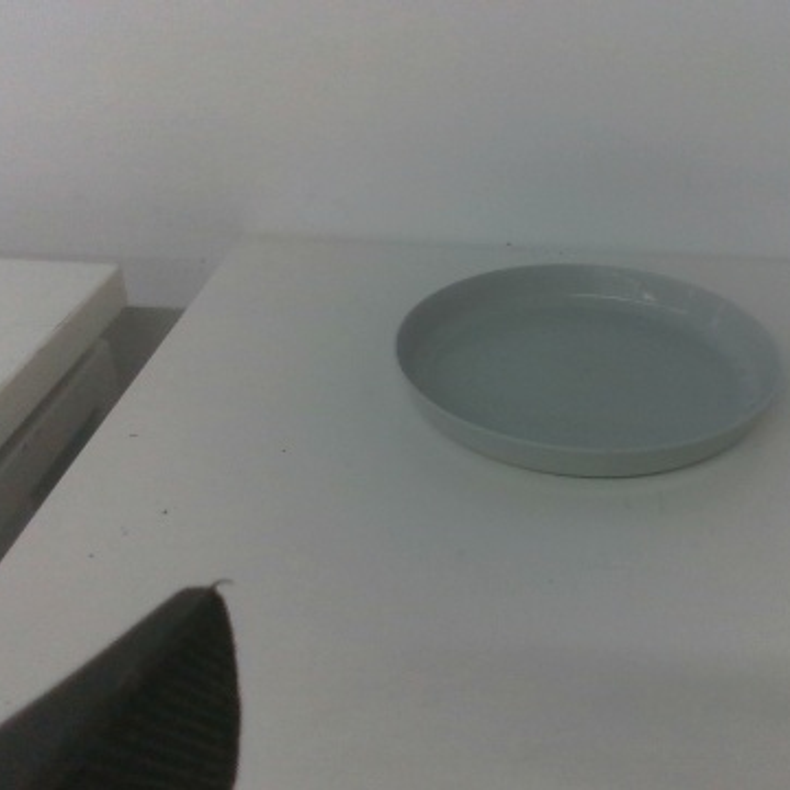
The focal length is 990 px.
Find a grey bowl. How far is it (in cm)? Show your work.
Pixel: (591, 371)
Endpoints: (402, 369), (777, 369)
Size in pixels = 777 - 402 = 375 px
Actual size ≈ 17.6 cm
Depth = focal length × actual size / size in pixels = 990 × 17.6 / 375 = 46.5 cm
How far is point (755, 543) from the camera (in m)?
0.379
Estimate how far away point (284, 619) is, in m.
0.338
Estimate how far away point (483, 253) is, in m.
0.607
